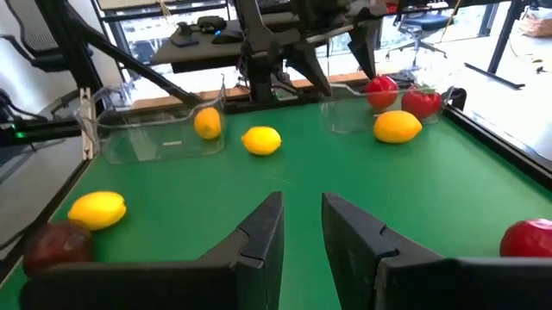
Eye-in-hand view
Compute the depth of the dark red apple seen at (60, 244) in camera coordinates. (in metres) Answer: 0.303 metres
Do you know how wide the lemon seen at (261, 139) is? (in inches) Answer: 2.7 inches
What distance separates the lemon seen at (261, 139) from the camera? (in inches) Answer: 19.3 inches
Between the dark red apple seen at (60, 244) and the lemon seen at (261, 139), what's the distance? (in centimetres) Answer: 30.8 centimetres
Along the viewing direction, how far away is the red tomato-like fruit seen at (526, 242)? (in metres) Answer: 0.263 metres
